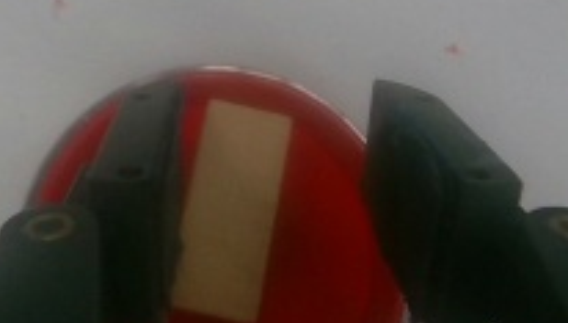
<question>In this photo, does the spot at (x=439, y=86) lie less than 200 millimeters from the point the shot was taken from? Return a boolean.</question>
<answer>True</answer>
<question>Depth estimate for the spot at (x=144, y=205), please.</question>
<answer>73 millimeters</answer>
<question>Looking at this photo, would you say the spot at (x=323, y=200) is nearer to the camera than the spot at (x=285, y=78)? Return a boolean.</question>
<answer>True</answer>
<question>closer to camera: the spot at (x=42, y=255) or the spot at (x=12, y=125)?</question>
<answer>The spot at (x=42, y=255)</answer>
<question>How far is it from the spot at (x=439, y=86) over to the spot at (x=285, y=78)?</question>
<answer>40 millimeters</answer>
